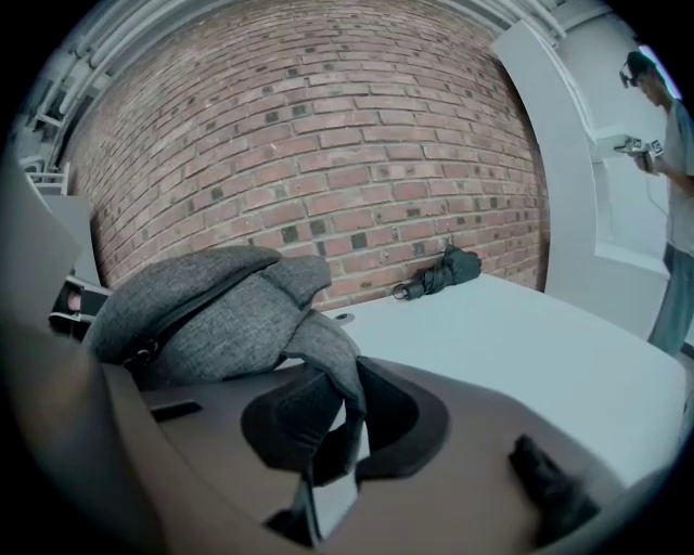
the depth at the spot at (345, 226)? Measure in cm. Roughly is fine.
Approx. 43 centimeters
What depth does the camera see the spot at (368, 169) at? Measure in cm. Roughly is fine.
Approx. 40 centimeters
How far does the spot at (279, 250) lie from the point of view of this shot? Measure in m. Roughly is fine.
Approx. 0.42 meters
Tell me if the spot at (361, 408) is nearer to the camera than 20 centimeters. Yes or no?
Yes
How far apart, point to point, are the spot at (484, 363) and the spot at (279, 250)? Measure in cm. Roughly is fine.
Approx. 50 centimeters
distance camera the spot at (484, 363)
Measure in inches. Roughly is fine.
Approx. 7 inches
